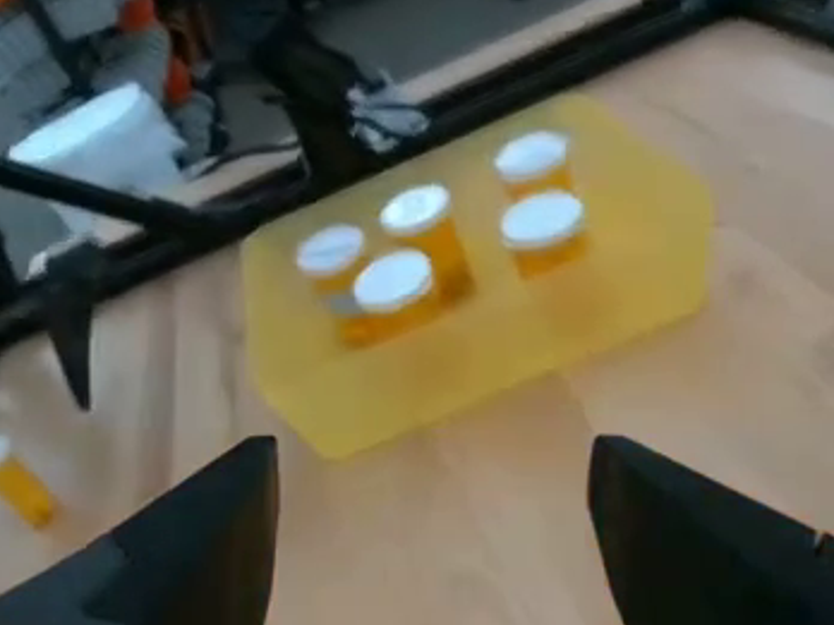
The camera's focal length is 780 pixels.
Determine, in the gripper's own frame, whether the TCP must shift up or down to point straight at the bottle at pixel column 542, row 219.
down

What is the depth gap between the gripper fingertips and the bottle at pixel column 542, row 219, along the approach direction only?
31.7cm

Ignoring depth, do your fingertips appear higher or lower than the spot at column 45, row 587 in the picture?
higher

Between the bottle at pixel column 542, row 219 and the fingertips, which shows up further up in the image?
the bottle at pixel column 542, row 219

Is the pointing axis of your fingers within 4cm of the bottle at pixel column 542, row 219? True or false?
false

